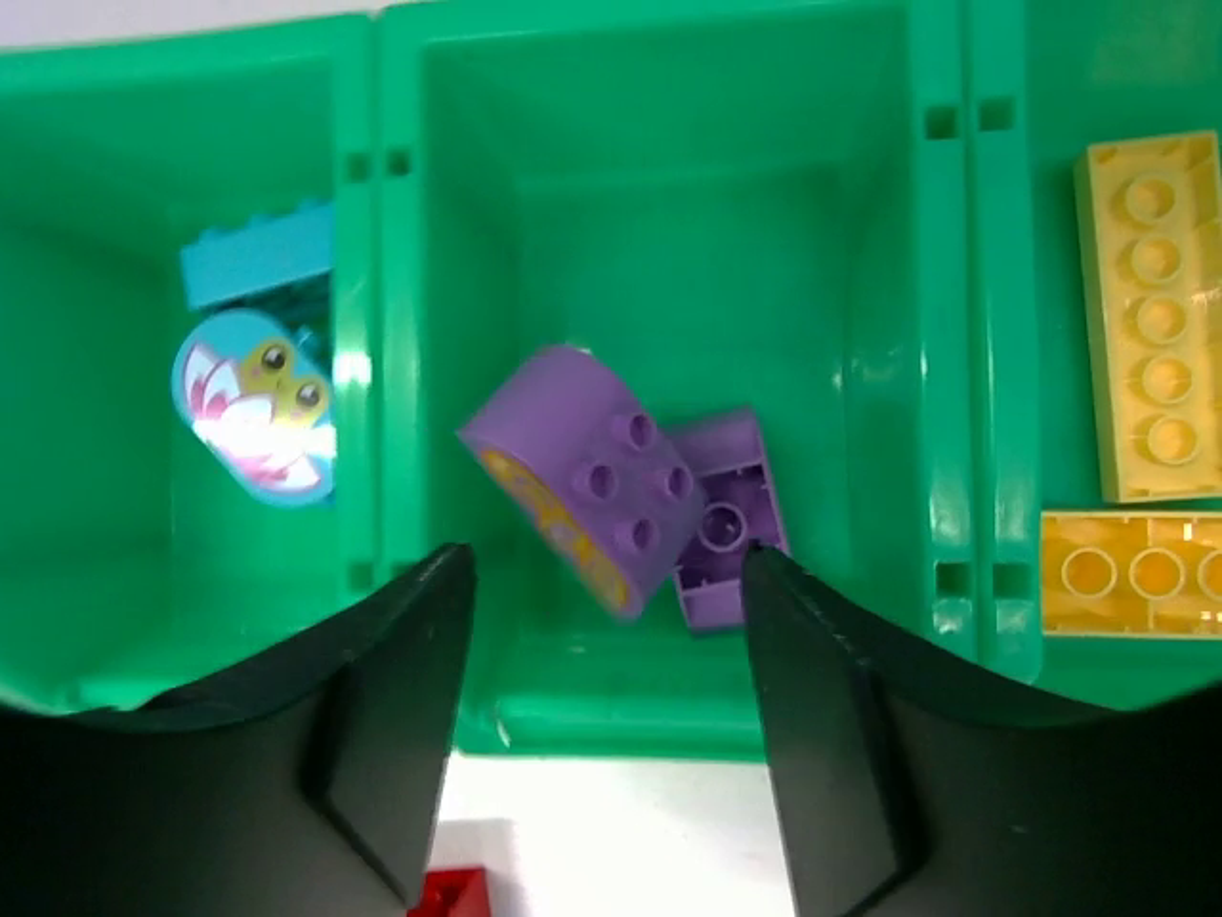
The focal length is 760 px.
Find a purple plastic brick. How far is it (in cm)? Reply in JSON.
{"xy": [562, 434], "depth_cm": 16.2}
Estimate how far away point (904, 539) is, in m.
0.16
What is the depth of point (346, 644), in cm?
9.3
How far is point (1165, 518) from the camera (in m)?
0.19
